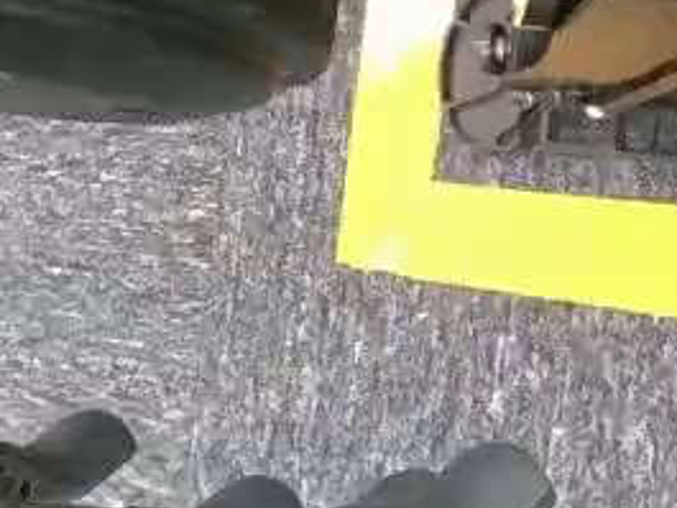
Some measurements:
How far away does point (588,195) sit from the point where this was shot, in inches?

The depth is 16.9 in.

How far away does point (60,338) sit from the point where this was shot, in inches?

The depth is 22.6 in.

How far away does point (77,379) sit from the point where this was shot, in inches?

The depth is 22.3 in.

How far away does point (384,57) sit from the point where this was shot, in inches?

The depth is 18.8 in.

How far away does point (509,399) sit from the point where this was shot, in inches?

The depth is 17.4 in.

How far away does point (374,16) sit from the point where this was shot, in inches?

The depth is 18.9 in.

